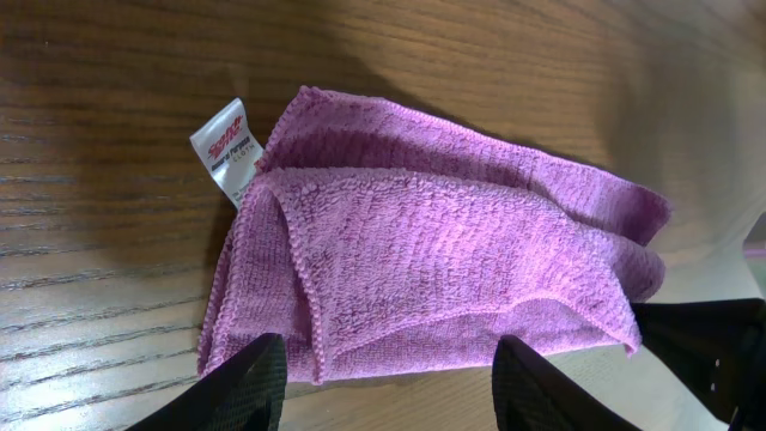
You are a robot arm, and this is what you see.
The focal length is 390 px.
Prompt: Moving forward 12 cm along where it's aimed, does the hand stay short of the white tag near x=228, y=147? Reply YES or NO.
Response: NO.

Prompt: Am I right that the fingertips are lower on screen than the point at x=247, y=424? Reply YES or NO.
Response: NO.

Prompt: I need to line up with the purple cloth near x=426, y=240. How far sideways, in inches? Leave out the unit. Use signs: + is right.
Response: 0.7

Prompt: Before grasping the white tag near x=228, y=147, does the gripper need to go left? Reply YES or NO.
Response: YES.

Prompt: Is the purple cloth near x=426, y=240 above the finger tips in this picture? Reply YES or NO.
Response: YES.

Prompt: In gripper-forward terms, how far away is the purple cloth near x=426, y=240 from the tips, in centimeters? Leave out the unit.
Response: 7.5

